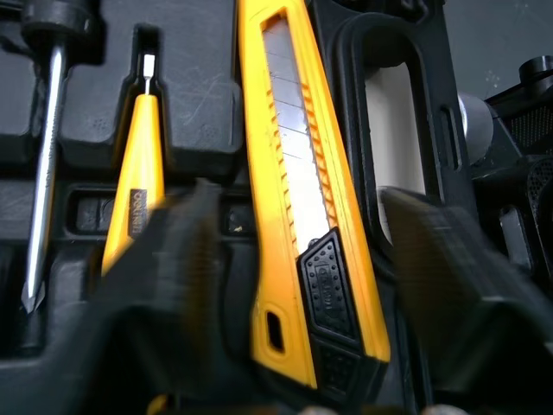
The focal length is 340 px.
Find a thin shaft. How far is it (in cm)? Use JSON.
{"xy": [33, 287], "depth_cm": 8.8}
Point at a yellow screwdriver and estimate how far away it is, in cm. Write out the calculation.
Pixel: (141, 190)
Endpoints: (122, 163), (162, 171)
Apparent size = sqrt((162 - 122)^2 + (171 - 163)^2) = 41 px
Physical size: about 1.2 cm
Depth = focal length * physical size / apparent size = 340 * 1.2 / 41 = 10.0 cm
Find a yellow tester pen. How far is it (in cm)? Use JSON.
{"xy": [321, 346], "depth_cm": 9.4}
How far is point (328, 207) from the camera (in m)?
0.103
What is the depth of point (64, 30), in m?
0.102
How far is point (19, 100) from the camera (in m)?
0.098
